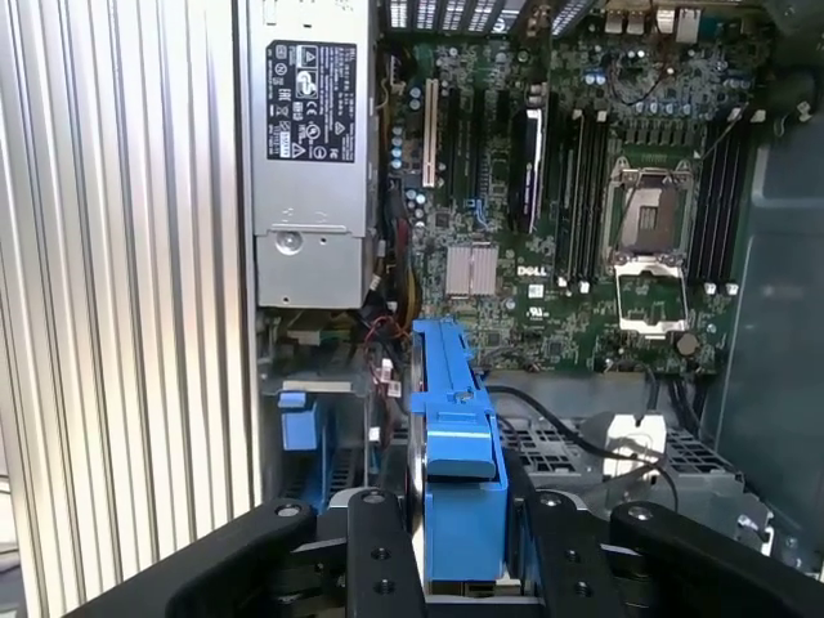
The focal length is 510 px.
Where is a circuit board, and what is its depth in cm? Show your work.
Position in the image: (636, 102)
Opposite edges: (575, 368), (582, 27)
Size in the image = sqrt((582 - 575)^2 + (368 - 27)^2) = 341 px
Actual size: about 29.4 cm
Depth = focal length * actual size / size in the image = 510 * 29.4 / 341 = 44.0 cm
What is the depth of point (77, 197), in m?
0.454
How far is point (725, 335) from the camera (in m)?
0.476
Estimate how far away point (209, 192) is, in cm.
45.7
